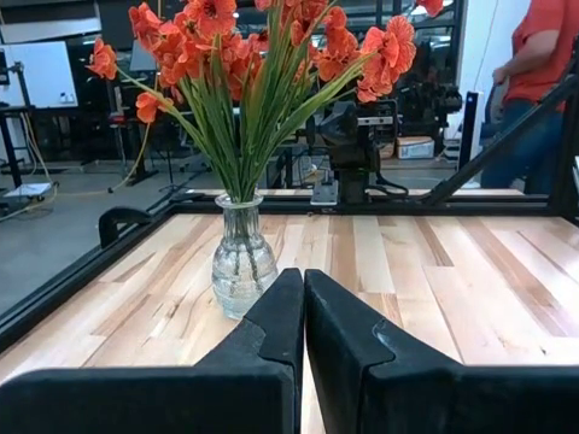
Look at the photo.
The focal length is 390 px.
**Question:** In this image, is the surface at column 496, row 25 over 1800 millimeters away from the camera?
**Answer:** Yes.

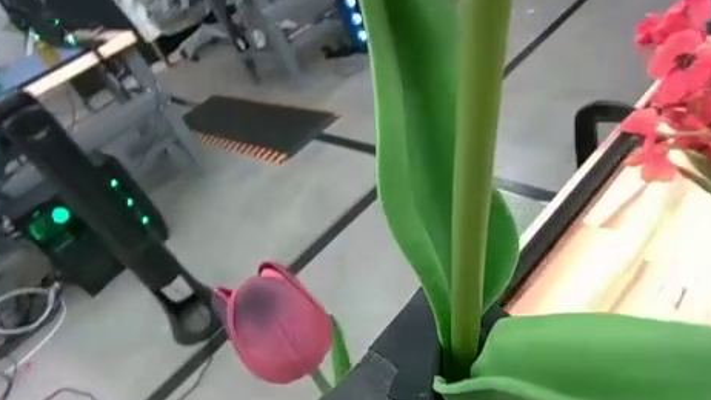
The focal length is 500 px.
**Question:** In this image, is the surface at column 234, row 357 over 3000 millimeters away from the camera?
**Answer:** No.

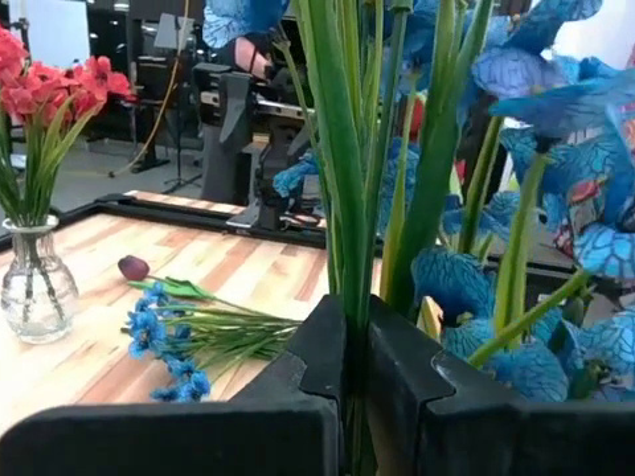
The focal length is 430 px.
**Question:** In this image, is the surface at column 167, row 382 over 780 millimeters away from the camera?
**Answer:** No.

